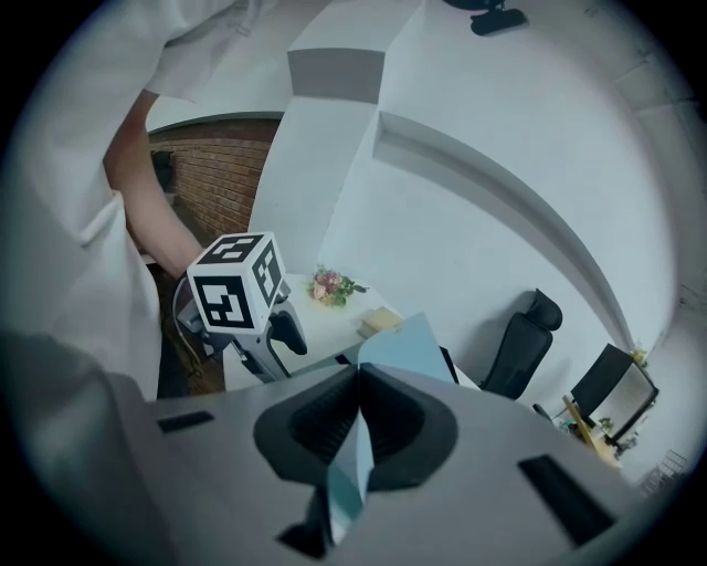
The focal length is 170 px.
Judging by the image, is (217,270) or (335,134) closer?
(217,270)

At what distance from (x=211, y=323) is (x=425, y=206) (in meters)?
0.809

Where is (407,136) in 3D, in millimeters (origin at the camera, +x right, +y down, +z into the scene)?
(215, -641, 588)

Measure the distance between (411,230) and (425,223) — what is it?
0.073 meters

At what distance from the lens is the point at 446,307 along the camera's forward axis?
815 millimetres

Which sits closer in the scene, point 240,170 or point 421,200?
point 421,200

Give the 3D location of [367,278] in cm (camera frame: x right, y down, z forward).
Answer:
(4.4, -1.2, 84.9)

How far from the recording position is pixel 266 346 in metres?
0.171

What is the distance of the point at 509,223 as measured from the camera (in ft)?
2.018

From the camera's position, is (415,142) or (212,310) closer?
(212,310)

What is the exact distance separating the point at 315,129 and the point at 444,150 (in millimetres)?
549

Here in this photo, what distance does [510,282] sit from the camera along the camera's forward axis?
27.40 inches

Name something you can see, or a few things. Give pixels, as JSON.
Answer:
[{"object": "black office chair", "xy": [525, 342]}]

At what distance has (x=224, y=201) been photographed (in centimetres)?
90.3

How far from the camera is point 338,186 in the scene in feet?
1.881

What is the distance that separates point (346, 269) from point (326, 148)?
55.5 centimetres

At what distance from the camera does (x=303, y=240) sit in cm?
66.7

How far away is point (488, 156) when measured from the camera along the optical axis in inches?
17.23
